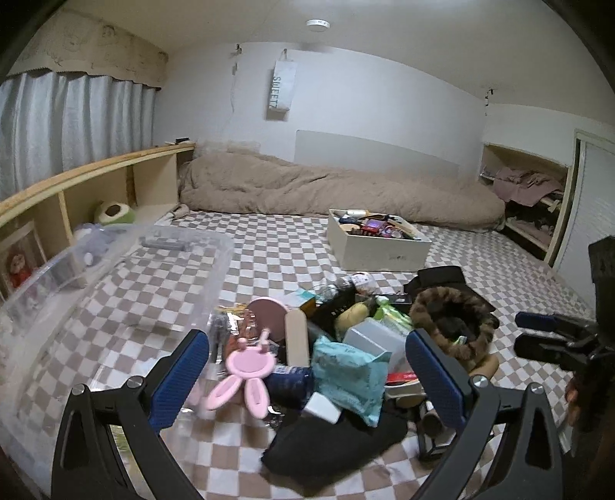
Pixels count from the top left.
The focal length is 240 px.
Find the depth of pixel 494,176. Measure in m. Roughly is fine. Leave out the unit.
=> 1.23
Not the pixel distance, the real one: how far is the brown-and-white checkered sheet at pixel 277,254 from pixel 449,225? Measure in m. Roughly is fine. Leave out the unit.
=> 0.99
